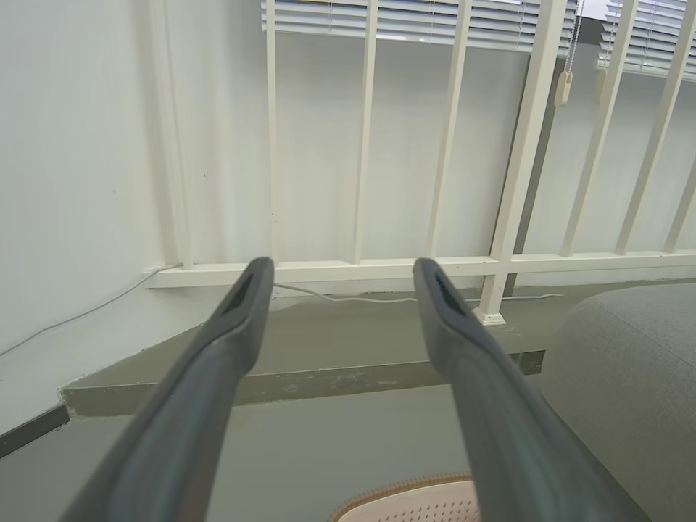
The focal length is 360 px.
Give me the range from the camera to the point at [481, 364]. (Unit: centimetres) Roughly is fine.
approximately 8 centimetres

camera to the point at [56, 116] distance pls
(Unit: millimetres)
approximately 520 millimetres

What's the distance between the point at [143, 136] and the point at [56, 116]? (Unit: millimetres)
approximately 146 millimetres

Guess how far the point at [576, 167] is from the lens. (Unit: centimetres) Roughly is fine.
approximately 106 centimetres

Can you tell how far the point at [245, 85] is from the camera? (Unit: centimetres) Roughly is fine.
approximately 81 centimetres

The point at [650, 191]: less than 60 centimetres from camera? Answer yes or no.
no

